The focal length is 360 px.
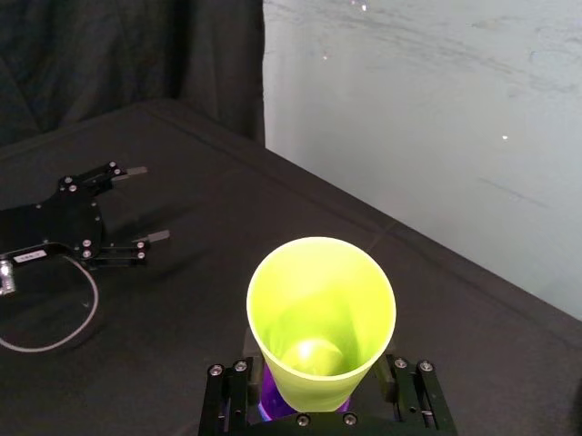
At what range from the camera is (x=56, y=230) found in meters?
0.300

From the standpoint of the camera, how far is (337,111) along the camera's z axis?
82.4 centimetres

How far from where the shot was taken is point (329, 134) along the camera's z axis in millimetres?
877

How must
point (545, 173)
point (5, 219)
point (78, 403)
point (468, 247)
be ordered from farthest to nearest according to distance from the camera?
point (468, 247) > point (545, 173) > point (78, 403) > point (5, 219)

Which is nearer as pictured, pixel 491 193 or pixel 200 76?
pixel 491 193

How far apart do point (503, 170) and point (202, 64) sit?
64.8 cm

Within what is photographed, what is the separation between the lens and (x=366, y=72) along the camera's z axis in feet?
2.372

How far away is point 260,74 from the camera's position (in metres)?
0.770

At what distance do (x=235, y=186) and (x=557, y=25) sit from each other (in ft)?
1.643

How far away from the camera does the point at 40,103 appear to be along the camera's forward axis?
2.060 feet

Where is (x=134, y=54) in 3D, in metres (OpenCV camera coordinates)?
(-0.310, -0.327, 0.686)

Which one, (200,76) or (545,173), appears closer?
(545,173)

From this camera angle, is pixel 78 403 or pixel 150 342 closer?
pixel 78 403

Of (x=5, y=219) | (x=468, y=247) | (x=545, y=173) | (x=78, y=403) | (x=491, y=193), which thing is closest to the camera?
(x=5, y=219)

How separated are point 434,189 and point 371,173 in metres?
0.156

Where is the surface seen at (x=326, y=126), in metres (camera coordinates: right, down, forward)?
(0.079, -0.236, 0.871)

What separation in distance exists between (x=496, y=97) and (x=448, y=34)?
0.422ft

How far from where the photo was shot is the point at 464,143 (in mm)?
651

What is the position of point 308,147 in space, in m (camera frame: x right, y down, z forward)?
(0.038, -0.203, 0.953)

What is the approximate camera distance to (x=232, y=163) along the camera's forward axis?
0.595 m

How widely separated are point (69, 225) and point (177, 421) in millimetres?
193

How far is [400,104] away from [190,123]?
413 millimetres

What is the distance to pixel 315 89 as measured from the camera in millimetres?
839
